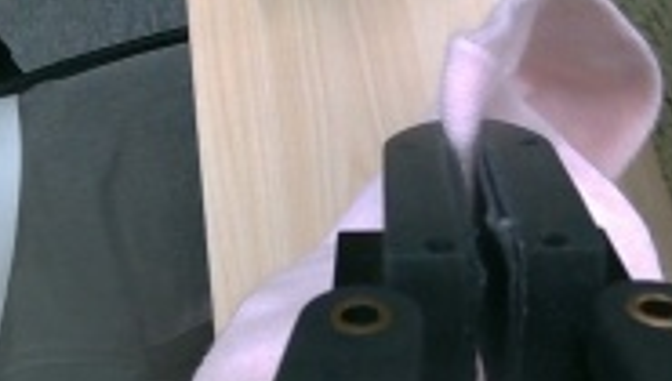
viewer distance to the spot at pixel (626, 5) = 31 cm.
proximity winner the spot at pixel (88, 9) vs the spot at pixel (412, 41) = The spot at pixel (412, 41).
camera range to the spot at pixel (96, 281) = 45 cm.
